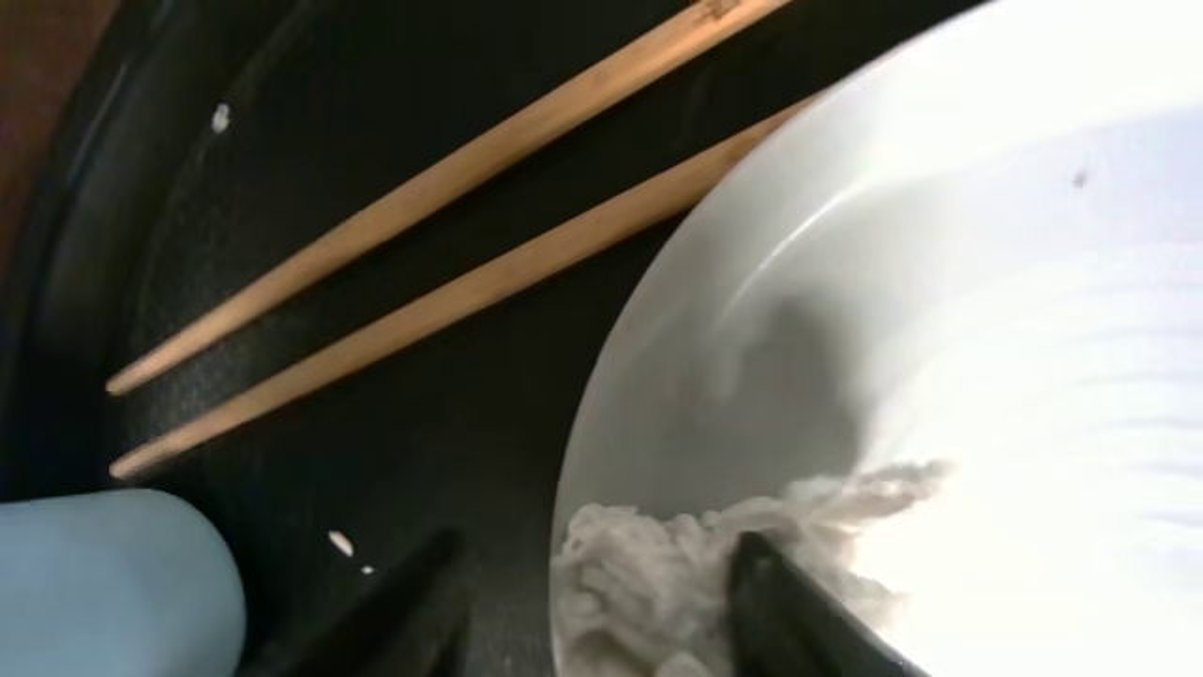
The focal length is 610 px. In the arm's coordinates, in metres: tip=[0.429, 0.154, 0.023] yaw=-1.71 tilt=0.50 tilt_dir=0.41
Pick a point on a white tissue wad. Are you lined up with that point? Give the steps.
White tissue wad: pixel (649, 566)
Where the gripper would land: (595, 560)
Error right in the picture ≈ 0.009 m
Error up in the picture ≈ 0.001 m
Picture right, in the arm's axes = (cos(yaw), sin(yaw)) = (cos(-1.71), sin(-1.71)) = (-0.139, -0.990)
Picture up, in the arm's axes = (-sin(yaw), cos(yaw)) = (0.990, -0.139)
Move = error right × picture right + error up × picture up = 0.009 × (-0.139, -0.990) + 0.001 × (0.990, -0.139) = (0.000, -0.009) m
Target = tip + move = (0.429, 0.154) + (0.000, -0.009) = (0.429, 0.145) m
Length of the move = √(0.000² + (-0.009)²) = 0.009 m
Lined up (within 0.02 m)? 0.009 < 0.02, so yes
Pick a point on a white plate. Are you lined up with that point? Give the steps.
White plate: pixel (978, 339)
Where the gripper would land: (595, 560)
Error right in the picture ≈ 0.058 m
Error up in the picture ≈ 0.034 m
Picture right, in the arm's axes = (cos(yaw), sin(yaw)) = (cos(-1.71), sin(-1.71)) = (-0.139, -0.990)
Picture up, in the arm's axes = (-sin(yaw), cos(yaw)) = (0.990, -0.139)
Move = error right × picture right + error up × picture up = 0.058 × (-0.139, -0.990) + 0.034 × (0.990, -0.139) = (0.026, -0.062) m
Target = tip + move = (0.429, 0.154) + (0.026, -0.062) = (0.455, 0.092) m
Length of the move = √(0.026² + (-0.062)²) = 0.067 m
Lined up (within 0.02 m)? 0.067 ≥ 0.02, so no
